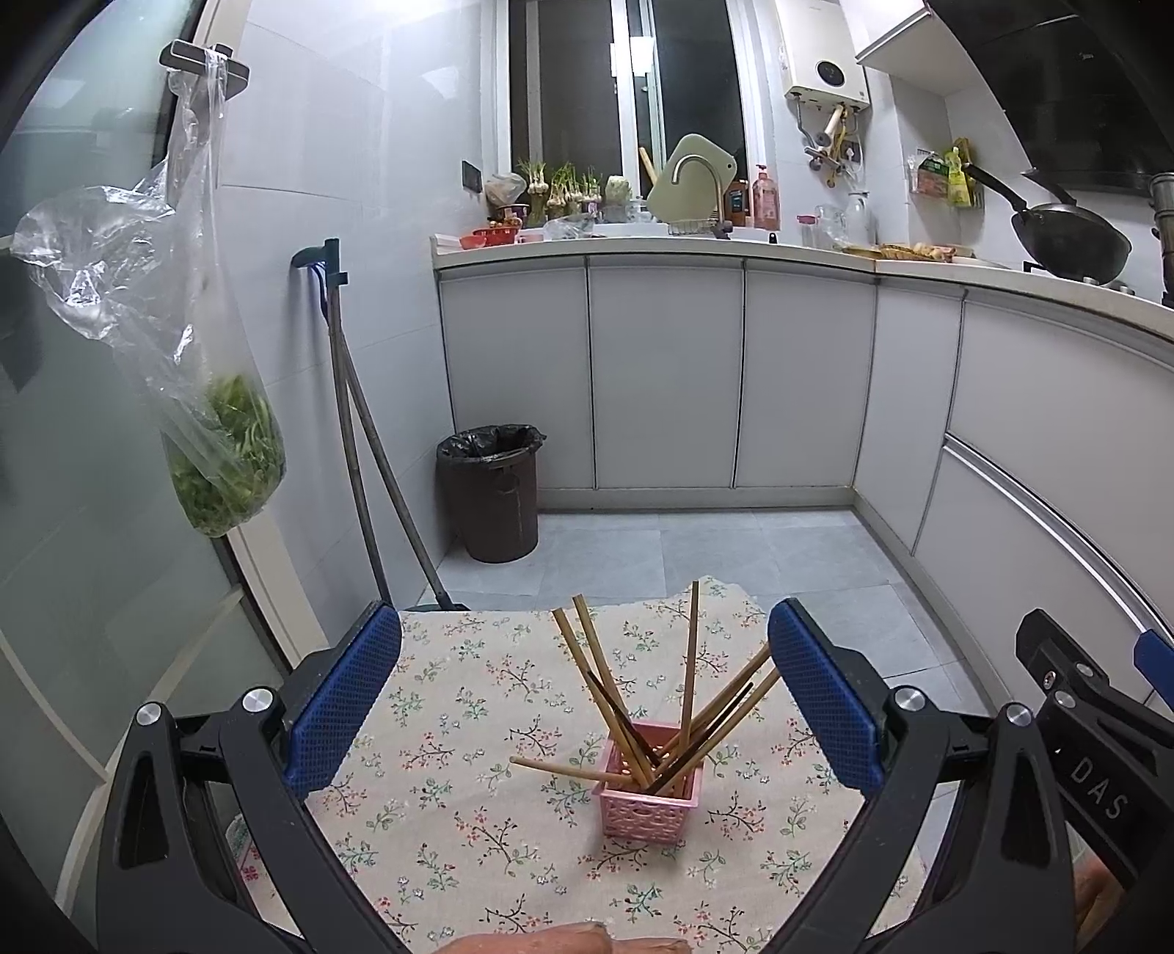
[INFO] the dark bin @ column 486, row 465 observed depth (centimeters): 101
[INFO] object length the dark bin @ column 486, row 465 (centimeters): 37
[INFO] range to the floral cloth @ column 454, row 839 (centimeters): 30
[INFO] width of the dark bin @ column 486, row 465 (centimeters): 24
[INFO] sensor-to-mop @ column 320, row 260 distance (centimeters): 50
